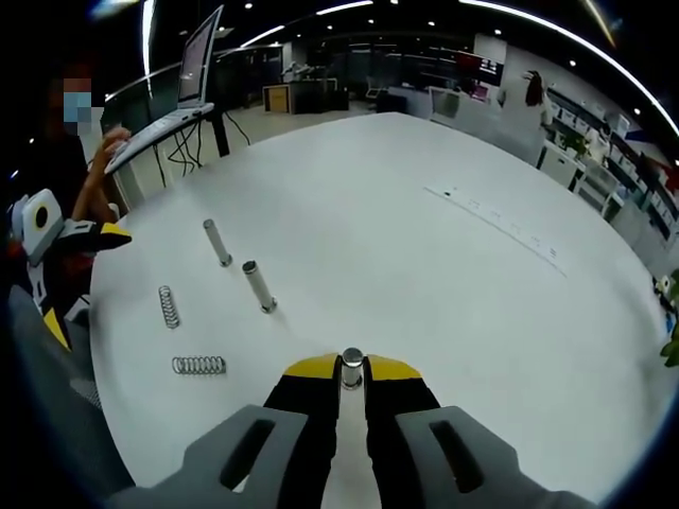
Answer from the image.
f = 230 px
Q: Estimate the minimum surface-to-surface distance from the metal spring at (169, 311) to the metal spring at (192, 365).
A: 1.4 inches
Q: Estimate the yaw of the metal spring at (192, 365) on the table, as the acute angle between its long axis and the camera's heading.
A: 80°
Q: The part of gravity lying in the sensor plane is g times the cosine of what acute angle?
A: 47°
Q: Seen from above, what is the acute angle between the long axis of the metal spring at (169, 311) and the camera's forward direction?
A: 41°
